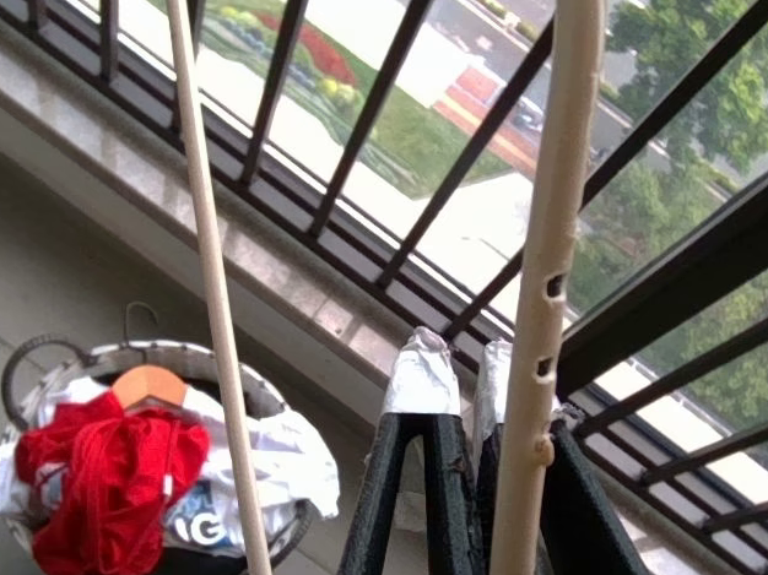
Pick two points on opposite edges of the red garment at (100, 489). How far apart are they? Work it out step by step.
Physical span ≈ 18.5 cm
Edge pixels: (17, 451), (163, 518)
Span in the image = √((163 - 17)² + (518 - 451)²) = 161 px
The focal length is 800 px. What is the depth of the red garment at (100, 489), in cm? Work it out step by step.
Depth = focal length × physical span / span in the image = 800 × 18.5 / 161 = 91.9 cm
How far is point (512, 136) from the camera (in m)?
0.879
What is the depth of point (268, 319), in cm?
126.0
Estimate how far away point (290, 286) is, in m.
1.194
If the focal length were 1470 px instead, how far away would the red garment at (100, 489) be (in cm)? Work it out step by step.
Depth = focal length × physical span / span in the image = 1470 × 18.5 / 161 = 168.9 cm
